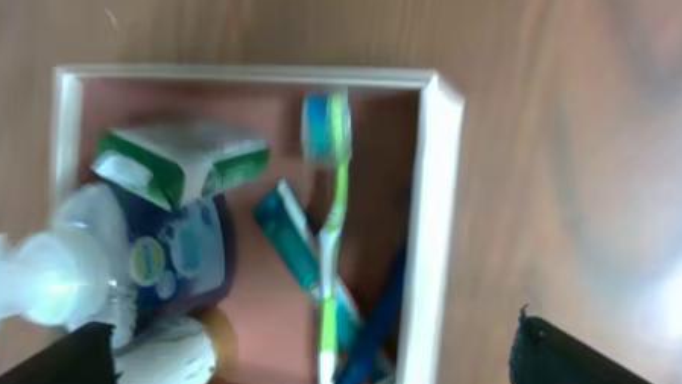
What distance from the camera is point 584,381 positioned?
0.247 feet

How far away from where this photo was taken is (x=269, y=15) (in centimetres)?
30.2

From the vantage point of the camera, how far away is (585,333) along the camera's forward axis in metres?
0.255

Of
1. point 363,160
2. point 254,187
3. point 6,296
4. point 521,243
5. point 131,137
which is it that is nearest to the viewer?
point 6,296

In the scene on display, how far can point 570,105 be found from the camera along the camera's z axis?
0.250 metres

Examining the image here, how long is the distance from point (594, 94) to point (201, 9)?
240mm

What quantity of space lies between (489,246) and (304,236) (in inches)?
3.98

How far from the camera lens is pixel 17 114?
1.255ft

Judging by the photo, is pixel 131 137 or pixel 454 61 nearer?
pixel 131 137

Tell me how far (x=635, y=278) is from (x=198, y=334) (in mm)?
231

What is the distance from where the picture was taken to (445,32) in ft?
0.879

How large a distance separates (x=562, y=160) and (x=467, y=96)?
5.7 cm

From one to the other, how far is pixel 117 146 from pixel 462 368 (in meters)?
0.214

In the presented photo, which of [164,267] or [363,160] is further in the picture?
[363,160]

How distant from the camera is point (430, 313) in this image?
264mm

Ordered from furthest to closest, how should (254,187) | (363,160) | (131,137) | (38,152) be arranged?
(38,152), (254,187), (363,160), (131,137)

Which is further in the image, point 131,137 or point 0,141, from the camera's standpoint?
point 0,141

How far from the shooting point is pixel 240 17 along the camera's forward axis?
12.14 inches

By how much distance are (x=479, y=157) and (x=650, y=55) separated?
3.54 inches

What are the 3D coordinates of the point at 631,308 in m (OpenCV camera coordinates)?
(0.138, 0.056, 0.248)

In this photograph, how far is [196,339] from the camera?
285 millimetres

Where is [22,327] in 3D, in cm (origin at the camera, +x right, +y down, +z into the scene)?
(-26.6, 11.3, 39.3)

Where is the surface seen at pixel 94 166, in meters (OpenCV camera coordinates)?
(-0.123, -0.013, 0.238)
